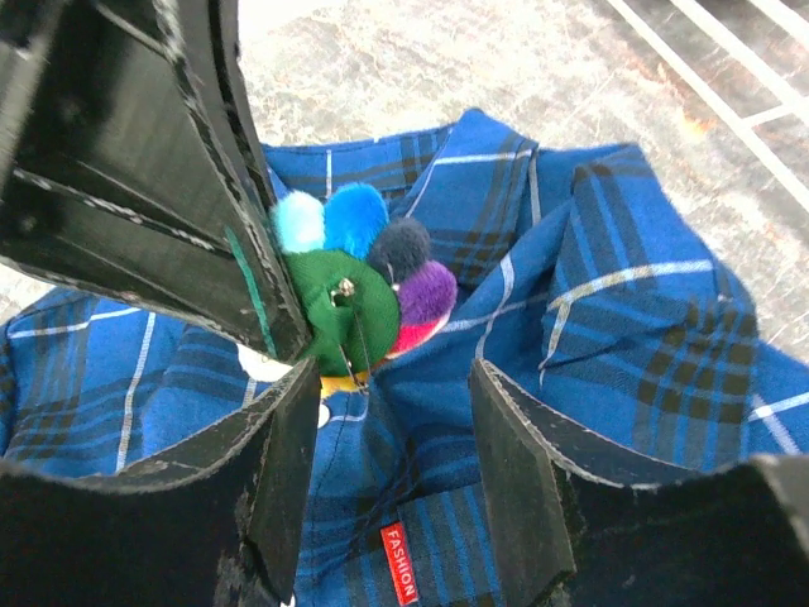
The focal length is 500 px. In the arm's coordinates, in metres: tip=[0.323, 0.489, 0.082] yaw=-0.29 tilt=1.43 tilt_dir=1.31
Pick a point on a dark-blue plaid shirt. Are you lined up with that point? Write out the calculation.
Dark-blue plaid shirt: pixel (597, 300)
Spot straight below the gripper: (419, 419)
Error right in the image: about 0.066 m
Error up in the image: about 0.026 m
Image right, in the arm's axes = (cos(yaw), sin(yaw)) = (cos(-0.29), sin(-0.29)) = (0.958, -0.286)
Image up, in the arm's axes = (-sin(yaw), cos(yaw)) = (0.286, 0.958)
Move = error right * image right + error up * image up = 0.066 * (0.958, -0.286) + 0.026 * (0.286, 0.958) = (0.071, 0.006) m
Goal = tip + move = (0.323, 0.489) + (0.071, 0.006) = (0.394, 0.495) m
Length of the move = sqrt(0.071^2 + 0.006^2) = 0.071 m
Lined up (within 0.02 m)? 0.071 >= 0.02, so no
